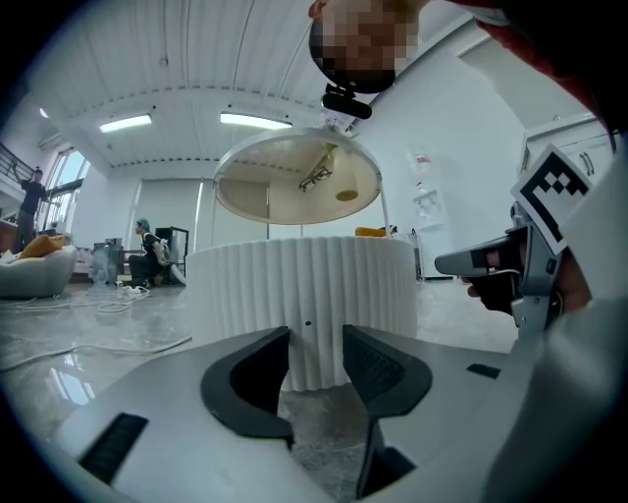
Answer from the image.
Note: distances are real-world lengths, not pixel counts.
<question>What's the distance between point x=188, y=211 and point x=192, y=174? Answer in a sentence.</question>
<answer>As the crow flies, point x=188, y=211 to point x=192, y=174 is 0.9 metres.</answer>
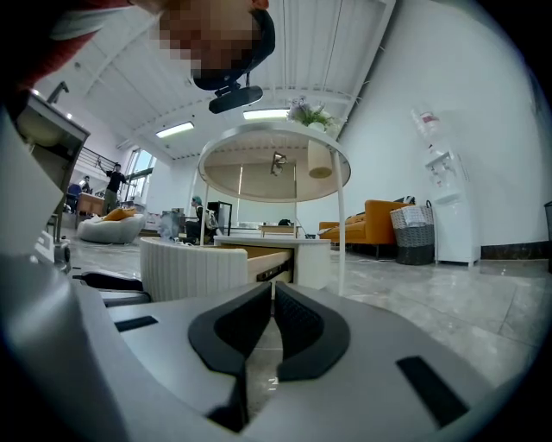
<question>What's the distance between point x=353, y=234 and point x=320, y=207? Answer in a sentence.</question>
<answer>As the crow flies, point x=353, y=234 to point x=320, y=207 is 2.3 metres.</answer>
